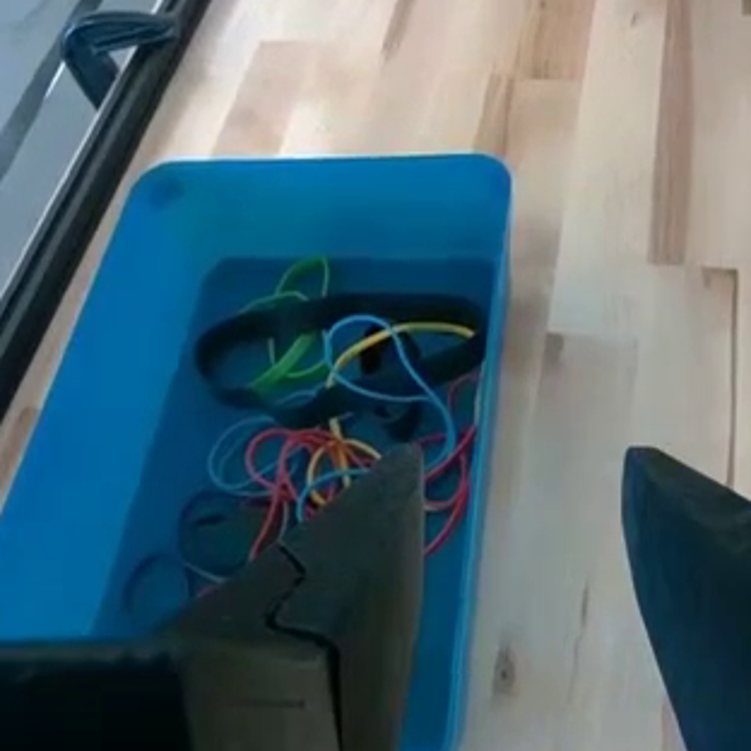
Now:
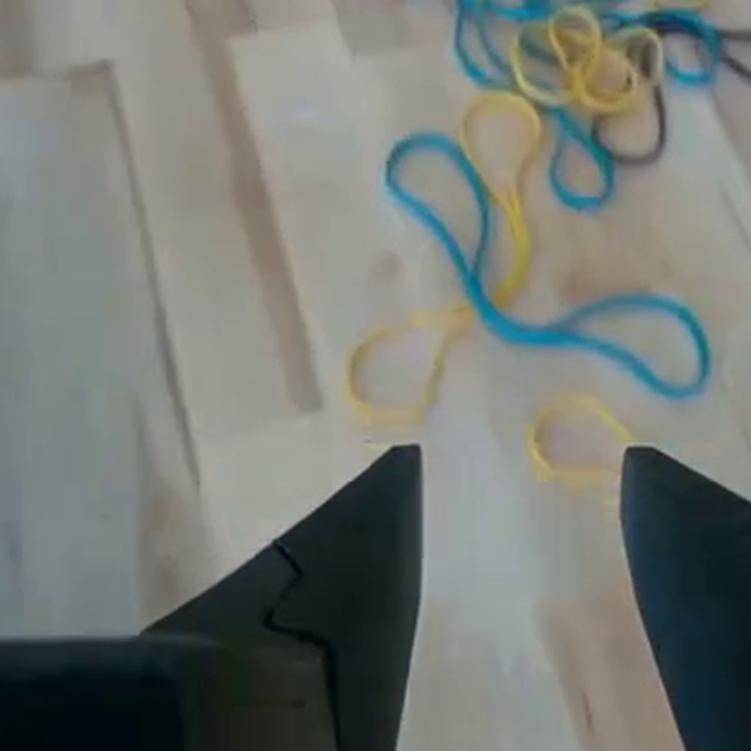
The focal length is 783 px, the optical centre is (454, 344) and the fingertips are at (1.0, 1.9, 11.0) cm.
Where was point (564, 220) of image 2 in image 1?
out of view
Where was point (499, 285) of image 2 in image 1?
out of view
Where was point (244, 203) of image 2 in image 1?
out of view
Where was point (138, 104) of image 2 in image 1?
[750, 309]
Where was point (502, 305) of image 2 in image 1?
out of view
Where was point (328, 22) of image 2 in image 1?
out of view
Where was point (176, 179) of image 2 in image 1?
out of view
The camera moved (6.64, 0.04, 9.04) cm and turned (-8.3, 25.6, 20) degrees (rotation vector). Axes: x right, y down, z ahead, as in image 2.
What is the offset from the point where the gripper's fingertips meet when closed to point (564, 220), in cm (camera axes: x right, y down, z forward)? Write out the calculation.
Match in image 1: out of view, so can't triangulate
Estimated depth ≈ 28.7 cm
Right of the camera = (x − centre x) × depth ÷ focal length = (564 − 454) × 28.7 ÷ 783 = 4.0 cm
Down from the camera = (y − centre y) × depth ÷ focal length = (220 − 344) × 28.7 ÷ 783 = -4.5 cm
From the fingertips = (right, down, depth) − fingertips = (4.0, -4.5, 28.7) − (1.0, 1.9, 11.0) = (3.0, -6.4, 17.7) cm
Between the fingers? no
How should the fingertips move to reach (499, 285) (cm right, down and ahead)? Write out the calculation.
Match in image 1: out of view, so can't triangulate
Estimated depth ≈ 27.5 cm
Right of the camera = (x − centre x) × depth ÷ focal length = (499 − 454) × 27.5 ÷ 783 = 1.6 cm
Down from the camera = (y − centre y) × depth ÷ focal length = (285 − 344) × 27.5 ÷ 783 = -2.1 cm
From the fingertips = (right, down, depth) − fingertips = (1.6, -2.1, 27.5) − (1.0, 1.9, 11.0) = (0.6, -4.0, 16.5) cm
Between the fingers? no
